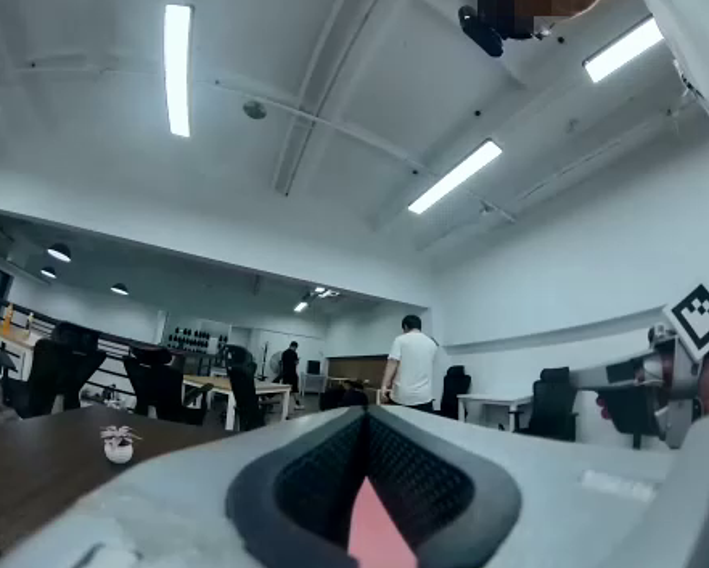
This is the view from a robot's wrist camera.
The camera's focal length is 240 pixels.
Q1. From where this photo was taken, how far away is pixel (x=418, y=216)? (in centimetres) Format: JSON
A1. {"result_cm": 354}

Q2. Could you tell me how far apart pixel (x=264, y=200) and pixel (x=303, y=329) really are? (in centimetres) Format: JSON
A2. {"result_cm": 292}

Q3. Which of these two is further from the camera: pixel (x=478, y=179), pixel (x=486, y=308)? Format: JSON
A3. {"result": "pixel (x=486, y=308)"}

